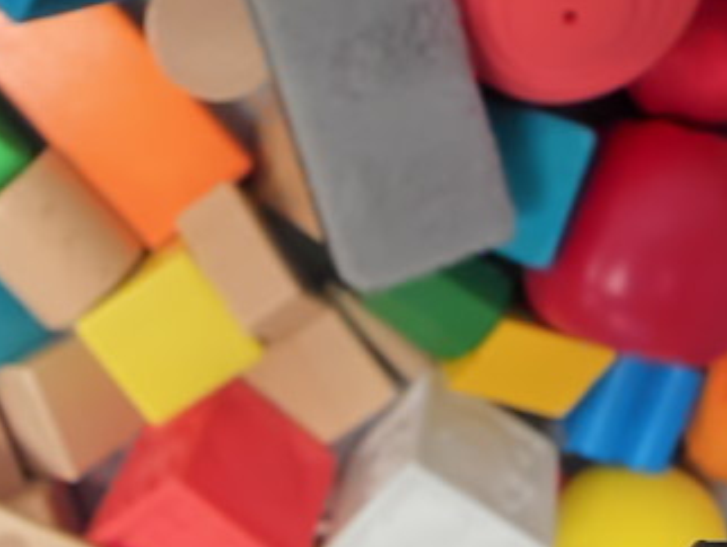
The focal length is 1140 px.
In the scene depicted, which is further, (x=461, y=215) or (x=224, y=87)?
(x=224, y=87)

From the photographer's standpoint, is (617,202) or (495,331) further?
(495,331)

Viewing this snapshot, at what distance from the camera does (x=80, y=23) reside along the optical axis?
0.347 meters

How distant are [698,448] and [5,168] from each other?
25.1 centimetres

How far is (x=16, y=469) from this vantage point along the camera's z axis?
1.291 ft

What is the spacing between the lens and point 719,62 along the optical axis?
0.353 metres

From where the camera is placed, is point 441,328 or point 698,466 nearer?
point 441,328

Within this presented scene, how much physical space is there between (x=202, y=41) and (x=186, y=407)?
127 mm

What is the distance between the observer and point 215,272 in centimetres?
35.0

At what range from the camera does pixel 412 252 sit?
1.040ft

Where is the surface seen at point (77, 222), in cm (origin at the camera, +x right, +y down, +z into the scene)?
(-9.0, -1.6, 35.4)

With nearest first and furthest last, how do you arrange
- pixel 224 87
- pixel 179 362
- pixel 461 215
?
pixel 461 215, pixel 224 87, pixel 179 362

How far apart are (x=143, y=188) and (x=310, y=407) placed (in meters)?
0.095

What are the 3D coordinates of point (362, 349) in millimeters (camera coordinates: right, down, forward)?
(0, 25, 385)

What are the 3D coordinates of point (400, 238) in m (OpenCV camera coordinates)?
(0.010, -0.010, 0.316)

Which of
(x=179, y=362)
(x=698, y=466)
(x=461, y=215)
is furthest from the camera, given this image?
(x=698, y=466)

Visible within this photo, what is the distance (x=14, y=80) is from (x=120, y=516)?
0.465 ft

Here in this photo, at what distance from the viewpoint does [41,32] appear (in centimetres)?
34.7

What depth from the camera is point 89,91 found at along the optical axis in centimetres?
35.3

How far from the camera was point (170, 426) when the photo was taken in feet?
1.273

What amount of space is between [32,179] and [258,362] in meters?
0.097

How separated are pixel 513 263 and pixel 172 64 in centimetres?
13.0

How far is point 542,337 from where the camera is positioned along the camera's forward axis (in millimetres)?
372
